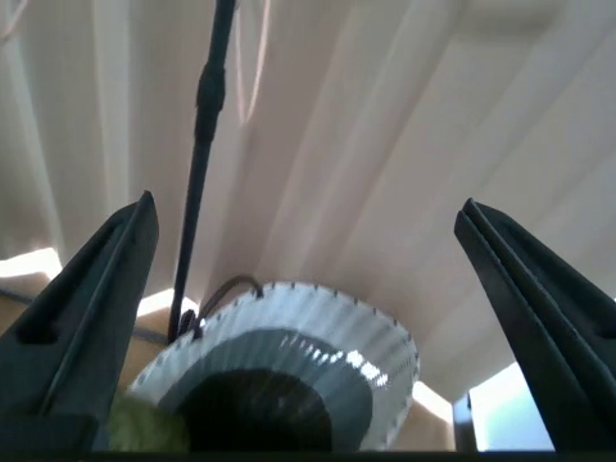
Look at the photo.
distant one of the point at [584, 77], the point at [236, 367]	The point at [236, 367]
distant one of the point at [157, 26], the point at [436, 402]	The point at [436, 402]
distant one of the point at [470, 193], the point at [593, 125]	The point at [470, 193]
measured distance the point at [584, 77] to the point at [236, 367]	801 mm
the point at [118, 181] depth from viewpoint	818 mm
